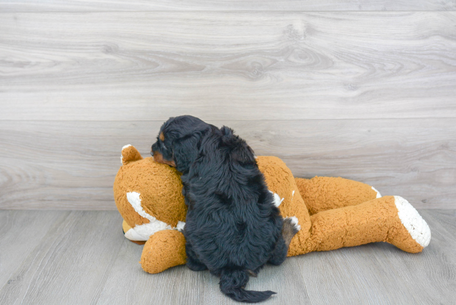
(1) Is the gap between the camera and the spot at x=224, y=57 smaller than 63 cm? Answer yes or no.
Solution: No.
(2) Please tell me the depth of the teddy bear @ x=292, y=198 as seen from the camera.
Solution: 92.7 cm.
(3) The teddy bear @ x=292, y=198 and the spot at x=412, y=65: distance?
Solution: 40.2 cm.
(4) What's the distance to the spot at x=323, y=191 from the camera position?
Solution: 99.7 cm.
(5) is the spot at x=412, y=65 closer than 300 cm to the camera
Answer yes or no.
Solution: Yes.
